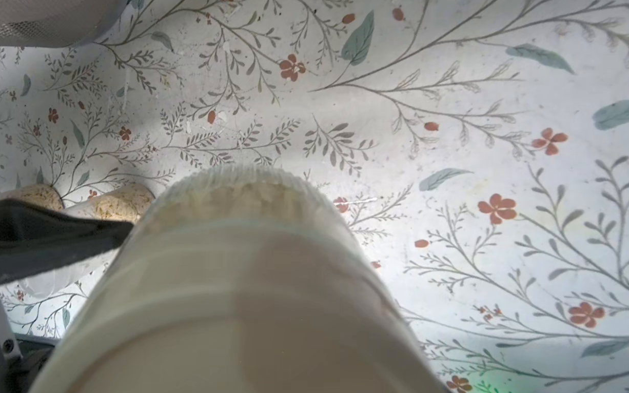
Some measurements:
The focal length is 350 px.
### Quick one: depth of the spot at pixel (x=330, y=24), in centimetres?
Looks like 24.5 centimetres.

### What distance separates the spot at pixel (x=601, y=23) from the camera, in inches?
Close to 8.5 inches.

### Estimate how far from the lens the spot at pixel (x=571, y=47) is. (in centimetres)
Close to 22.2 centimetres.

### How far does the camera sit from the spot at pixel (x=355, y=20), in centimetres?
That's 24.1 centimetres.

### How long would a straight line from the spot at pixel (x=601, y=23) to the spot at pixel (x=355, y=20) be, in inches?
Approximately 5.1 inches.

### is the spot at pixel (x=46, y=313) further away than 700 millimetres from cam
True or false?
False.

